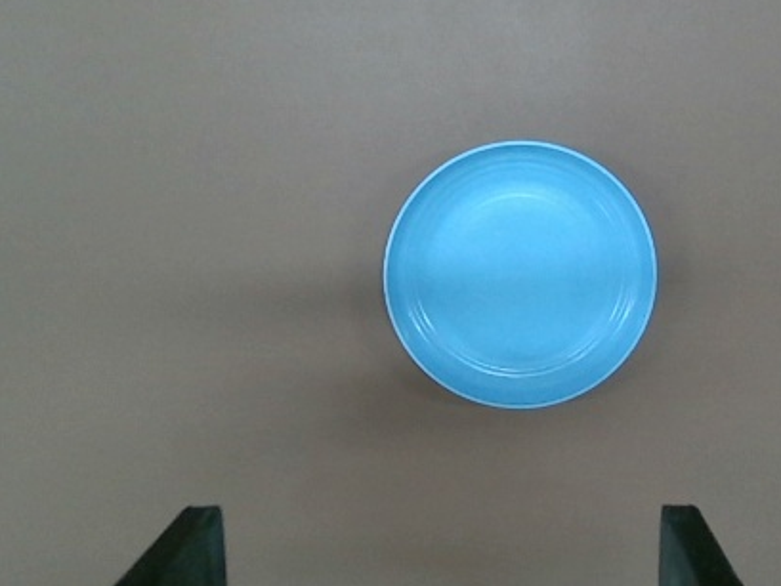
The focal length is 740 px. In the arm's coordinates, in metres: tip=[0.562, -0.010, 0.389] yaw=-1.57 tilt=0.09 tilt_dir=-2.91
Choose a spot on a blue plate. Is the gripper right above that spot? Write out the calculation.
Blue plate: at (520, 275)
Where the gripper would land: (465, 233)
Gap right in the picture ≈ 0.040 m
Gap up in the picture ≈ -0.033 m
Picture right, in the arm's axes = (cos(yaw), sin(yaw)) = (cos(-1.57), sin(-1.57)) = (0.001, -1.000)
Picture up, in the arm's axes = (-sin(yaw), cos(yaw)) = (1.000, 0.001)
Move = gap right · picture right + gap up · picture up = 0.040 · (0.001, -1.000) + (-0.033) · (1.000, 0.001) = (-0.033, -0.040) m
Target = tip + move = (0.562, -0.010) + (-0.033, -0.040) = (0.529, -0.050) m
Distance to move = √((-0.033)² + (-0.040)²) = 0.052 m
Lined up (within 0.02 m)? 0.052 ≥ 0.02, so no
